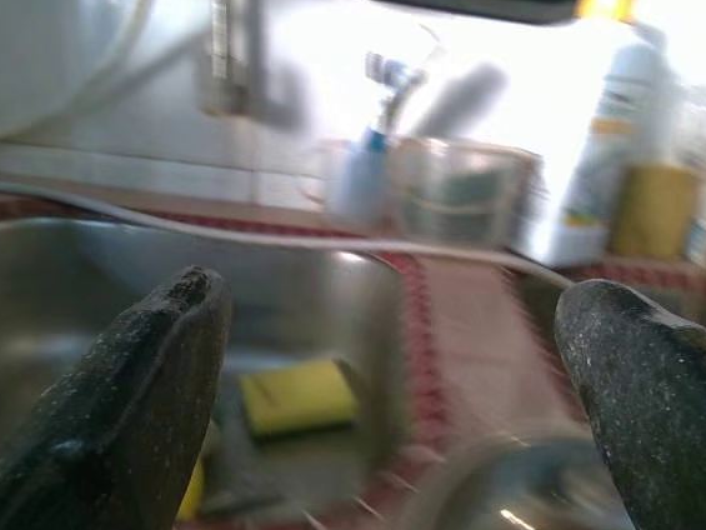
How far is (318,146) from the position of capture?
0.52 m

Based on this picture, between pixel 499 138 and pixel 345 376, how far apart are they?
0.928 feet

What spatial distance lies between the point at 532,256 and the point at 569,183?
2.81 inches

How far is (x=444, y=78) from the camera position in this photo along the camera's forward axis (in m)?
0.49

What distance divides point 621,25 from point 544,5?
7.5cm

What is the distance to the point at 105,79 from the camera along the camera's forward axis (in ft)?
1.66

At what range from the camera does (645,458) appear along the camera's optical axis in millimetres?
75

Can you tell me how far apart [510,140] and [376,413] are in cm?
29.9

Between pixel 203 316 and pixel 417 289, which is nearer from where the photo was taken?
pixel 203 316

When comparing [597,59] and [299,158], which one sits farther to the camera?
[299,158]

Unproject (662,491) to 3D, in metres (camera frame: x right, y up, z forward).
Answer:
(0.044, -0.032, 0.071)

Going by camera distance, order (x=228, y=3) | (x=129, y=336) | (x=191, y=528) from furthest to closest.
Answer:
(x=228, y=3) > (x=191, y=528) > (x=129, y=336)

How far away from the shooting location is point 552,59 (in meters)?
0.44

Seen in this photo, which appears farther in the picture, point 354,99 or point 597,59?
point 354,99

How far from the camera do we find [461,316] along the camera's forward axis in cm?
34.2

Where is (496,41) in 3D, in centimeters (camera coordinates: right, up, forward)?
(13.7, 21.2, 47.9)

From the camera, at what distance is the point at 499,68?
487 millimetres

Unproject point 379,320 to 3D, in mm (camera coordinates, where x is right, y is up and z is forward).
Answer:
(23, -49, 442)

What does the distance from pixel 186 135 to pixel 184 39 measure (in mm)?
92

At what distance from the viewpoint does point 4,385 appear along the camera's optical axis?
1.488ft

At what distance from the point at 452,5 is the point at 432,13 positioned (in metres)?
0.02

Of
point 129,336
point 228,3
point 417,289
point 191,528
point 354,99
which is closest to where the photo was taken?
point 129,336

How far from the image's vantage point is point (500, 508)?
0.17 metres
